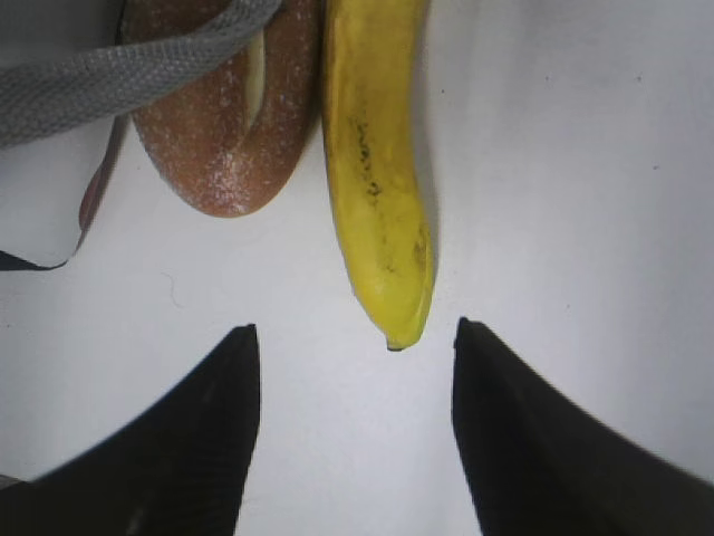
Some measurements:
(1) If the bread near (224, 124) were pulled directly toward the banana near (379, 168), would it move to the left or right in the image?
A: right
B: left
Solution: A
(2) If you numbered the bread near (224, 124) and the banana near (379, 168) from left to right, which would get number 1: the bread near (224, 124) or the banana near (379, 168)?
A: the bread
B: the banana
Solution: A
